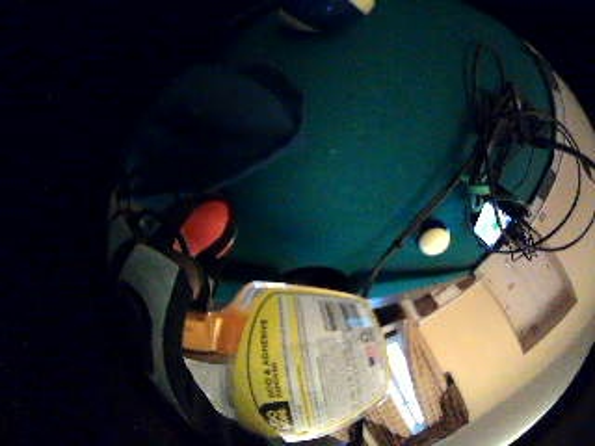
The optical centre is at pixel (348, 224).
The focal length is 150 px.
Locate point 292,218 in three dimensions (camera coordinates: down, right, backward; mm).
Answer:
(-7, -56, -146)

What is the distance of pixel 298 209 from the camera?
14.2 centimetres

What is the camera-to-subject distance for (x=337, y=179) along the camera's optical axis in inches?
5.33

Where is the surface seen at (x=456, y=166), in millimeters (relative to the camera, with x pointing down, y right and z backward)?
(-77, 142, -159)

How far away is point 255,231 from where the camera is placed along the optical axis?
0.141m

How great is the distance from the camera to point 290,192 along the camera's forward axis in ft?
0.422

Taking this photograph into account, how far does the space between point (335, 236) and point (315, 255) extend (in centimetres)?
3.8

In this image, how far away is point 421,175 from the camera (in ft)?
0.515

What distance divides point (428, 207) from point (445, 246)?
67 millimetres

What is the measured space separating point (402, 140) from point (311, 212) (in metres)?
0.115

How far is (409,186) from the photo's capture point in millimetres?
163

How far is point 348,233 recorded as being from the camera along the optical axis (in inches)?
7.11

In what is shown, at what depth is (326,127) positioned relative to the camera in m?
0.104

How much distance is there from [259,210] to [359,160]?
10.5cm

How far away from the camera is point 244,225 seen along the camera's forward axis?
0.132 meters

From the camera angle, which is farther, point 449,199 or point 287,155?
point 449,199

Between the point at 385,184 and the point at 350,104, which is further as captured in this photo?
the point at 385,184

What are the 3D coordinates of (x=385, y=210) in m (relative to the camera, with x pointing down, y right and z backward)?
(-0.016, 0.043, -0.176)

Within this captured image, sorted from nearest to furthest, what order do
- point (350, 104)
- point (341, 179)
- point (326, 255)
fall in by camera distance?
point (350, 104) < point (341, 179) < point (326, 255)

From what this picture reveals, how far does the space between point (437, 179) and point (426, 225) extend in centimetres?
7.2

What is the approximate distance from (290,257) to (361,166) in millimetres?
135

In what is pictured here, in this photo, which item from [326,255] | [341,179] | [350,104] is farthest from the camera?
[326,255]
